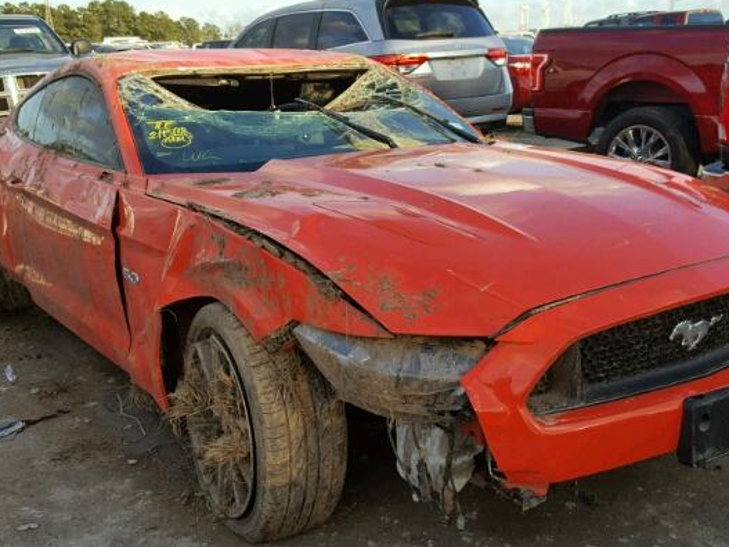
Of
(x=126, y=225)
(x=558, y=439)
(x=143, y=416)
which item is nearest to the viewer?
(x=558, y=439)

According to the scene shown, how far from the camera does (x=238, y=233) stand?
2672mm

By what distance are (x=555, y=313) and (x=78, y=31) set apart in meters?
72.5

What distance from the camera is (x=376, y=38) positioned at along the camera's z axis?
9330mm

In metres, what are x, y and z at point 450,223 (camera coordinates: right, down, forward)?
(0.25, -0.15, 2.55)

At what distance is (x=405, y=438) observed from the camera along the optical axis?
2441 millimetres

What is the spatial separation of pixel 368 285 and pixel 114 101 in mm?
1829

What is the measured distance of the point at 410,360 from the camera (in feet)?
7.40

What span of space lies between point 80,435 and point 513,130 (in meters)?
9.85

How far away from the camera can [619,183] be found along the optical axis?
9.87ft

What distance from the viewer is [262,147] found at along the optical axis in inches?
141

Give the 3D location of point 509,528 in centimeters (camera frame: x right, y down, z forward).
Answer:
(49, 85, 286)

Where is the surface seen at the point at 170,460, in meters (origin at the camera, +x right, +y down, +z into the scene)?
(-0.79, 0.76, 3.53)

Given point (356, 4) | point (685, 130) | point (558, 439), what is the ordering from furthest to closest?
1. point (356, 4)
2. point (685, 130)
3. point (558, 439)

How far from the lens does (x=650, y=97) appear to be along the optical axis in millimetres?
7527

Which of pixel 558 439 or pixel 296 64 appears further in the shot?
pixel 296 64

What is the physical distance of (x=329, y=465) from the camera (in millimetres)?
2689

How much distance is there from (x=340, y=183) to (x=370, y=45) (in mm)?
6647

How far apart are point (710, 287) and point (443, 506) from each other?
97 cm

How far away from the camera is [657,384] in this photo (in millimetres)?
2419

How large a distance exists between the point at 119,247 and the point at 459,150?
1465mm

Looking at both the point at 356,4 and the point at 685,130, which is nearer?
the point at 685,130
